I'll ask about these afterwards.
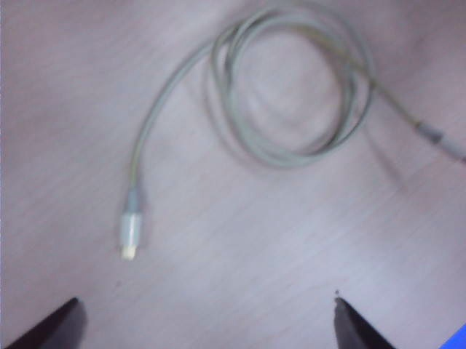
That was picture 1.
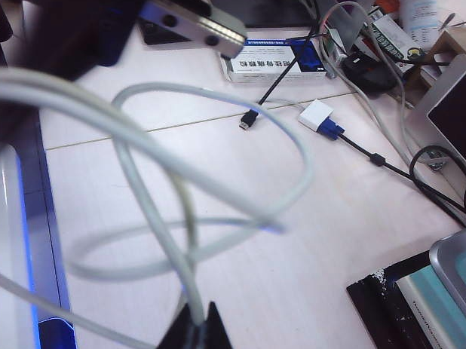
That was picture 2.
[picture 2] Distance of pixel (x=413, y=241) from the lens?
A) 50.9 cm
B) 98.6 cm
A)
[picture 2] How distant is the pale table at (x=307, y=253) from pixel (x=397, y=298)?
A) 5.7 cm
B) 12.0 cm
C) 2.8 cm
B)
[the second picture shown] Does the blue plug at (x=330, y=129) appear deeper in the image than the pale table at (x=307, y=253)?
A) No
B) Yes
B)
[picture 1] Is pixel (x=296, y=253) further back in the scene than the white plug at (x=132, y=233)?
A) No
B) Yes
B)
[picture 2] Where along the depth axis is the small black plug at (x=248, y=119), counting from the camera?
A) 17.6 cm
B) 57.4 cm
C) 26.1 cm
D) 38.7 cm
B)
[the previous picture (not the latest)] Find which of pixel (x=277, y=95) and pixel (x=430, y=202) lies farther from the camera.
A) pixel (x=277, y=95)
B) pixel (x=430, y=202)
B)
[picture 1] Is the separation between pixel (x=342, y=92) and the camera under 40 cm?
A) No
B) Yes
B)
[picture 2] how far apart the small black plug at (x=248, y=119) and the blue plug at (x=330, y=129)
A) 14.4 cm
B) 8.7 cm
A)
